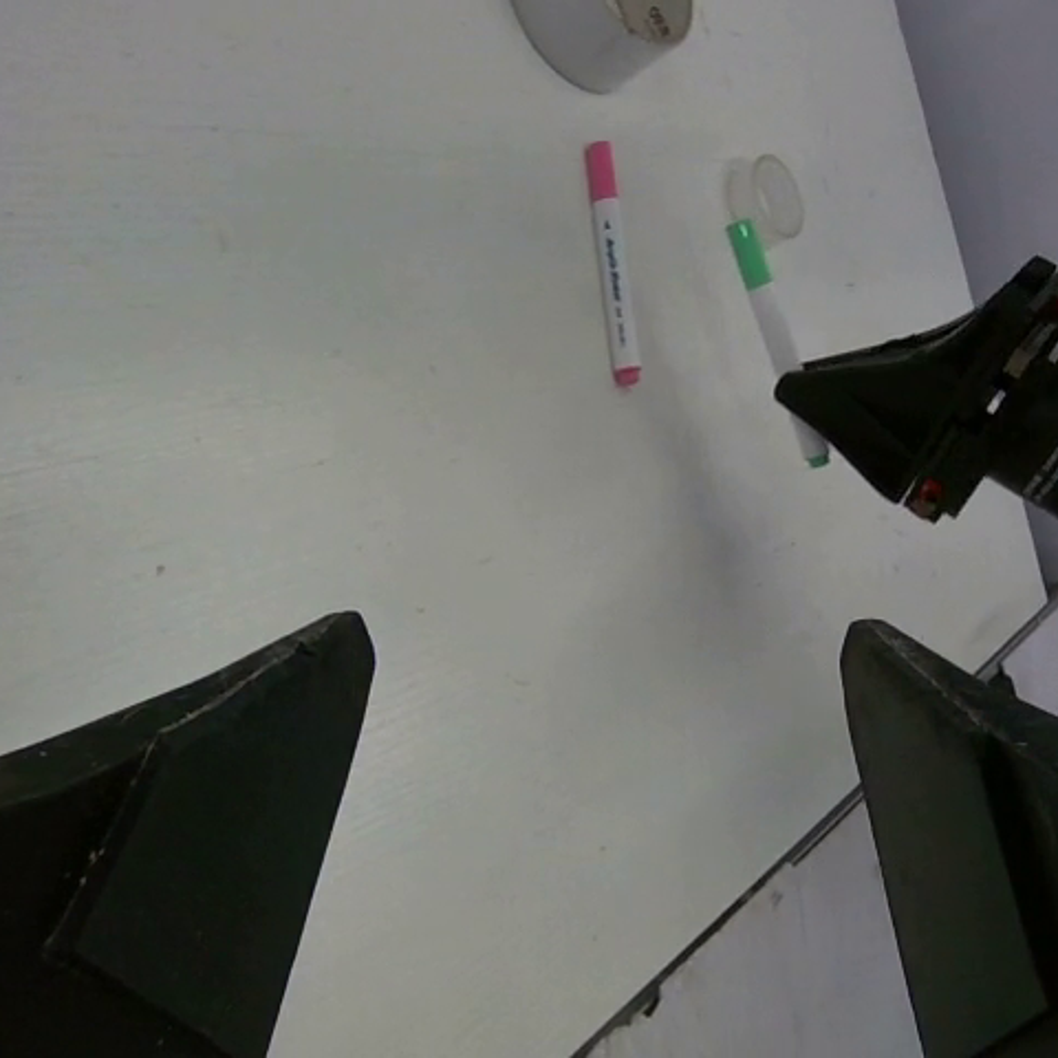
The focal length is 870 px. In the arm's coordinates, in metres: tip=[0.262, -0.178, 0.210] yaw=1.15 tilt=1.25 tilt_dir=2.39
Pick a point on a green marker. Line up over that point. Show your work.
Green marker: at (772, 309)
Going straight down, the gripper lands at: (214, 684)
Gap right in the picture ~ 0.198 m
Gap up in the picture ~ 0.176 m
Picture right, in the arm's axes = (cos(yaw), sin(yaw)) = (cos(1.15), sin(1.15)) = (0.408, 0.913)
Picture up, in the arm's axes = (-sin(yaw), cos(yaw)) = (-0.913, 0.408)
Move = gap right * picture right + gap up * picture up = 0.198 * (0.408, 0.913) + 0.176 * (-0.913, 0.408) = (-0.080, 0.253) m
New position = tip + move = (0.262, -0.178) + (-0.080, 0.253) = (0.182, 0.075) m
Distance to move = sqrt((-0.080)**2 + 0.253**2) = 0.265 m
Lined up already (within 0.02 m)? 0.265 >= 0.02, so no
